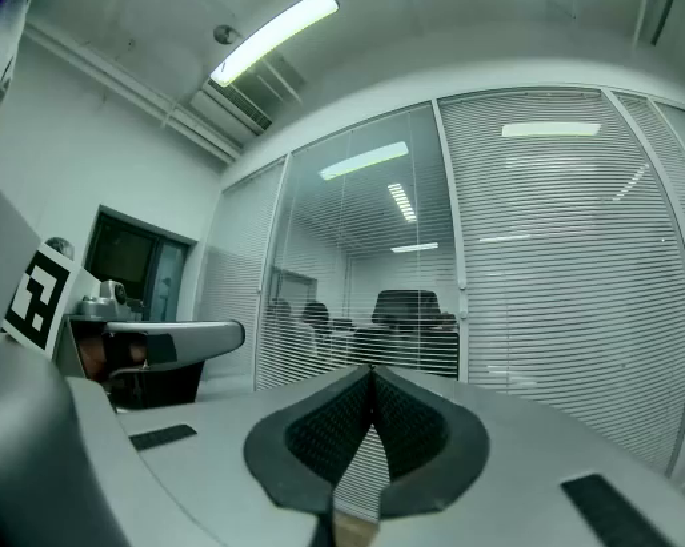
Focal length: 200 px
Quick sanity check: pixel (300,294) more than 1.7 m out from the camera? no
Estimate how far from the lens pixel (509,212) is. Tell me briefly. Roughly 0.627 m from the viewpoint.
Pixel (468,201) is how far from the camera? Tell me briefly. It's about 0.731 m away.
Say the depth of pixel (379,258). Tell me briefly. Depth: 0.903 m.
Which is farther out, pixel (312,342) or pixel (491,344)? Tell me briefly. Pixel (312,342) is more distant.
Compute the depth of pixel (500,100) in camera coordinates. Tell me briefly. I'd estimate 0.700 m.
